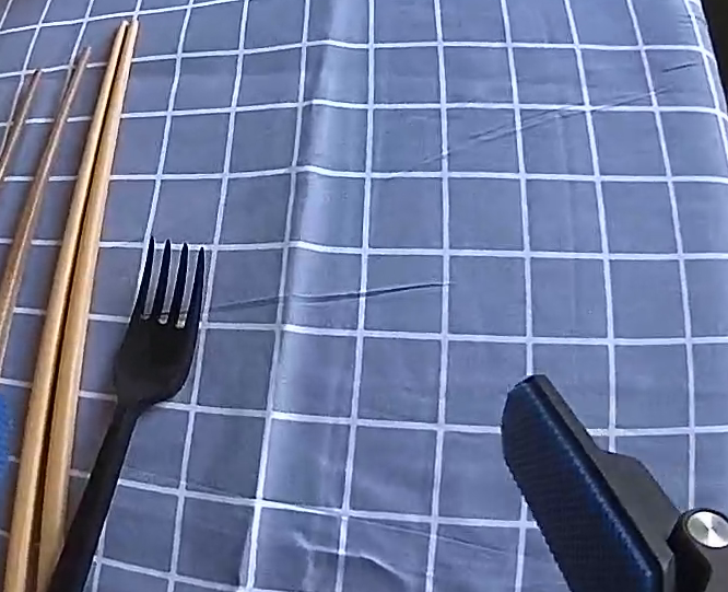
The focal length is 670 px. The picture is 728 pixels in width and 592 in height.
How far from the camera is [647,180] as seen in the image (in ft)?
0.683

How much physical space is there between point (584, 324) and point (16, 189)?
21.3cm

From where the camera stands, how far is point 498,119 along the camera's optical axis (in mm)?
221

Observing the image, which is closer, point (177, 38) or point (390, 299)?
point (390, 299)

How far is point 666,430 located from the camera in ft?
0.605

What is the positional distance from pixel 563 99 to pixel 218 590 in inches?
7.62

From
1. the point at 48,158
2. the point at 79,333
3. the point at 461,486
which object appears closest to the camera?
the point at 461,486

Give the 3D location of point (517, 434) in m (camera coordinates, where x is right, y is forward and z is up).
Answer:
(0.027, 0.113, -0.024)

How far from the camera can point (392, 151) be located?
8.74 inches

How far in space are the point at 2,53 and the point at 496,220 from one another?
231mm

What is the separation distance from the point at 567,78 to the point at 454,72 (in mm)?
41

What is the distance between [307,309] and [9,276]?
11.4cm

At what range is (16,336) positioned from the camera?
219 millimetres

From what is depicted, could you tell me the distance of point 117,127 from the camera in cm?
23.8

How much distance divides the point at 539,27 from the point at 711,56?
69 millimetres

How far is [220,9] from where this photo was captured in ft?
0.825

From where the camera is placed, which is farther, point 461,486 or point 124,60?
point 124,60

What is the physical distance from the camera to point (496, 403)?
19.4 cm

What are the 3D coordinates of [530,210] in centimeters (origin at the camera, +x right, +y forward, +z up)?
(5.4, 21.0, 2.6)

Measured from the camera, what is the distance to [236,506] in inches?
7.59

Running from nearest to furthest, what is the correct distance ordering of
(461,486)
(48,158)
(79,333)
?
(461,486), (79,333), (48,158)

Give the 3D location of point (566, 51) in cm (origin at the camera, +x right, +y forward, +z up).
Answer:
(7.6, 22.6, 8.5)
